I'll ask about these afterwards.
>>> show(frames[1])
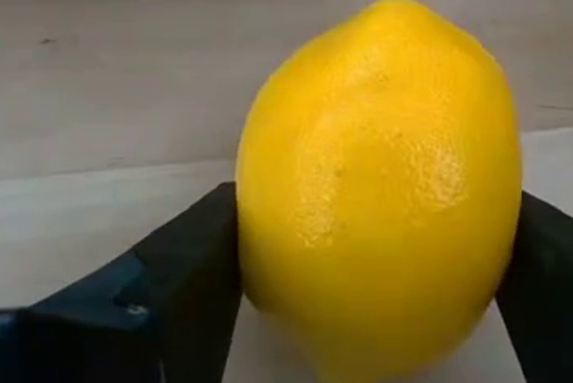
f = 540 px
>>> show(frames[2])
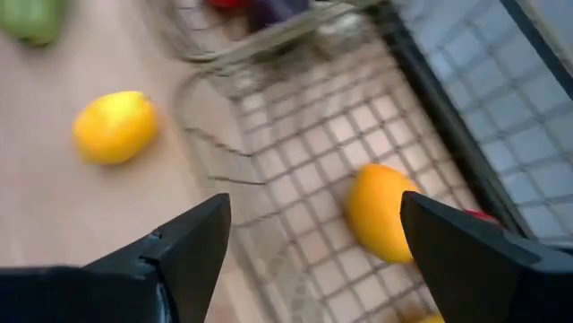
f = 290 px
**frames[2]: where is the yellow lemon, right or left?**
left

